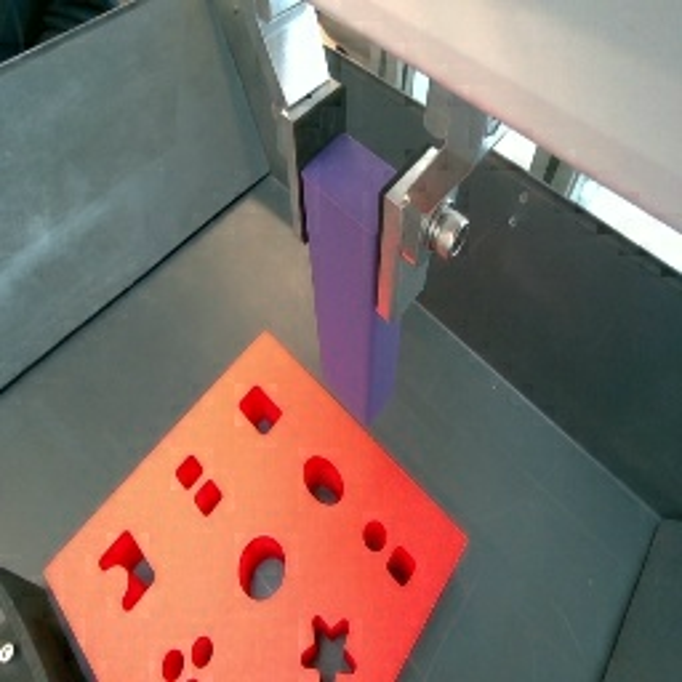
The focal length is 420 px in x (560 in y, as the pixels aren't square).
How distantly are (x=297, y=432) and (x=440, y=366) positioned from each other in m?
0.174

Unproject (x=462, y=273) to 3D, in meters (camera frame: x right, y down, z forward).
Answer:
(0.130, -0.051, 0.418)

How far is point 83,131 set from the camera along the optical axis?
0.464m

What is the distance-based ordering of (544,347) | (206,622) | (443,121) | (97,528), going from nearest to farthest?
(443,121)
(206,622)
(97,528)
(544,347)

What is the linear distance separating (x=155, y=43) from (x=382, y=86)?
298mm

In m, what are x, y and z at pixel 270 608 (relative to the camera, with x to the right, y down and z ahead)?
(-0.045, 0.143, 0.294)

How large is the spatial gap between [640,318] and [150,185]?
1.659ft

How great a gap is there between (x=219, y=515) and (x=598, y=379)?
329mm

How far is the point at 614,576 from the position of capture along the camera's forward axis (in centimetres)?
35.0

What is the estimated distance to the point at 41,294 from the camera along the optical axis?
44.2 centimetres

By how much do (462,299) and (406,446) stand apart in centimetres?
13.0

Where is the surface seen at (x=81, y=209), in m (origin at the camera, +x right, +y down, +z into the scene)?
(-0.283, -0.111, 0.462)

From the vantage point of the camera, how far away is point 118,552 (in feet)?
1.058

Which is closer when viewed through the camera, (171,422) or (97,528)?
(97,528)

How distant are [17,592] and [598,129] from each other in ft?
1.293

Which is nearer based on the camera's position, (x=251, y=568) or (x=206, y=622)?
(x=206, y=622)

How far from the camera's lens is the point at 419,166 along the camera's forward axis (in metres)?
0.111

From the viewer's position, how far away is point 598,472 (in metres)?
0.390

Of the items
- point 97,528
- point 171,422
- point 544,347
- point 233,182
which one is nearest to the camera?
point 97,528

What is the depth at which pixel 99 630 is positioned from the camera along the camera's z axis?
0.288 metres

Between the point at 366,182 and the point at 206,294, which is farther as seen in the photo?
the point at 206,294

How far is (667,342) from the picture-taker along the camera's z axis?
0.302 metres

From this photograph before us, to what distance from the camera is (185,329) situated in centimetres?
46.3
